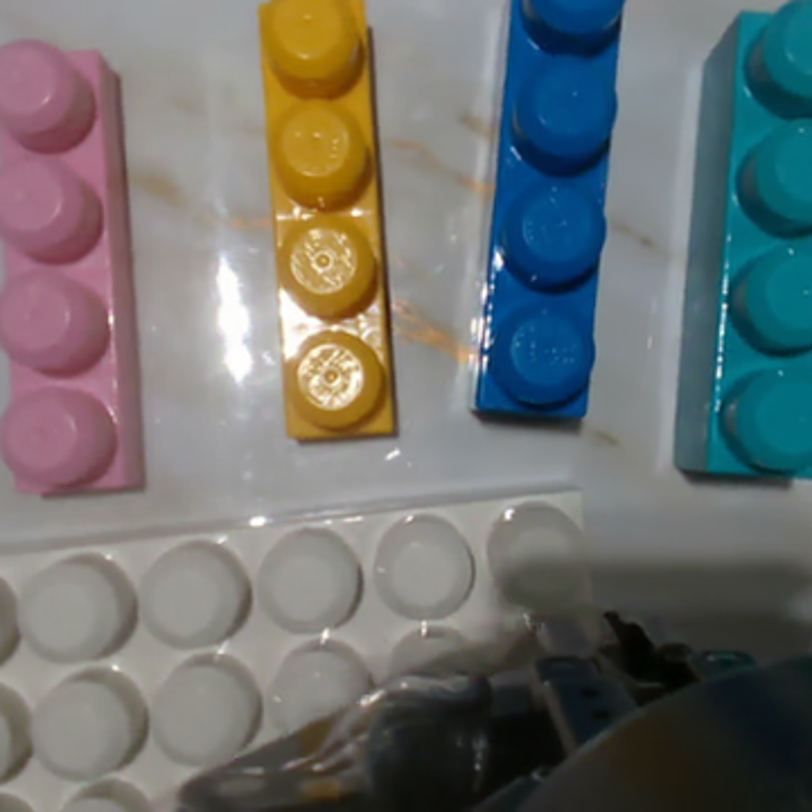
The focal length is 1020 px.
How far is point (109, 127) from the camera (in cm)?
30.2
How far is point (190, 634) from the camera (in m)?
0.27
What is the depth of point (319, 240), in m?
0.28
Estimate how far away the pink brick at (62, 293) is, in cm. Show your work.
Real span ~ 12.1 cm
Opposite edges: (50, 46), (73, 490)
Apparent span = sqrt((73 - 50)**2 + (490 - 46)**2) = 445 px
Distance from the camera = focal length * real span / apparent span = 1020 * 12.1 / 445 = 27.7 cm
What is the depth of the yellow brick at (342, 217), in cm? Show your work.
Real span ~ 3.1 cm
Opposite edges: (274, 221), (380, 215)
Apparent span = sqrt((380 - 274)**2 + (221 - 215)**2) = 106 px
Distance from the camera = focal length * real span / apparent span = 1020 * 3.1 / 106 = 29.8 cm
